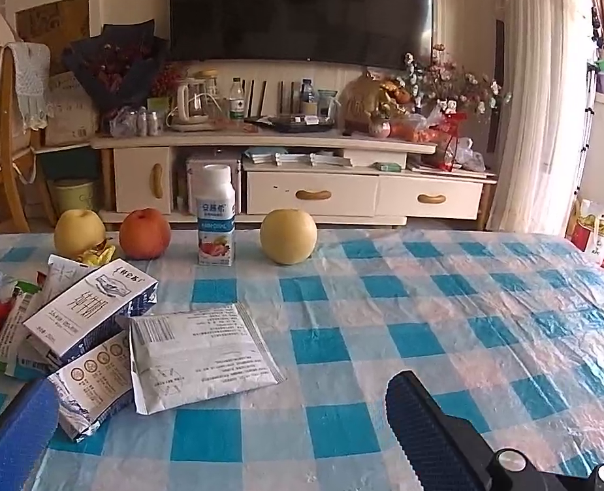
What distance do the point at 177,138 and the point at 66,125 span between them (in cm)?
56.2

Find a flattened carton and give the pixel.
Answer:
(93, 389)

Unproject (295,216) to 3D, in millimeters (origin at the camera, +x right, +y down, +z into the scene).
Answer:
(-9, -39, 549)

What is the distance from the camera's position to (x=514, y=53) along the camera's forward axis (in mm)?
1520

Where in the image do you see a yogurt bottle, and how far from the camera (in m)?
(217, 216), 0.524 m

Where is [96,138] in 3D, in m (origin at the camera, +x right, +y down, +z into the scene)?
(-0.841, -0.467, 1.490)

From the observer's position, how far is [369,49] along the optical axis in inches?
67.03

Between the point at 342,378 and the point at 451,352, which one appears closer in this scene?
the point at 342,378

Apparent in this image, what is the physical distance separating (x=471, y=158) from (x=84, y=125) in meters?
1.74

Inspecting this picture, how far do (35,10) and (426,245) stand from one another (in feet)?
6.56

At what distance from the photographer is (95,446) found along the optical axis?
258 mm

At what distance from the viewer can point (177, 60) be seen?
1.60m

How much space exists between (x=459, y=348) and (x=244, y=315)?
0.817 ft

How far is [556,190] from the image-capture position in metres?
1.64

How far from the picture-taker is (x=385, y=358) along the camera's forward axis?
1.307 feet

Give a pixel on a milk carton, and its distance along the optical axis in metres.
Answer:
(91,314), 0.312 metres

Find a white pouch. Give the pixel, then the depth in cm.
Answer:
[200, 358], 32.1 cm

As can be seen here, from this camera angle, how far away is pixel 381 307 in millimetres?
482

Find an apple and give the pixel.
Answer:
(145, 234)

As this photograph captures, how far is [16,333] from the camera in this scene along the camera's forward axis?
0.31 metres

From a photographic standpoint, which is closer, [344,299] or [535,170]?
[344,299]

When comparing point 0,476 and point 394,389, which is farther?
point 394,389
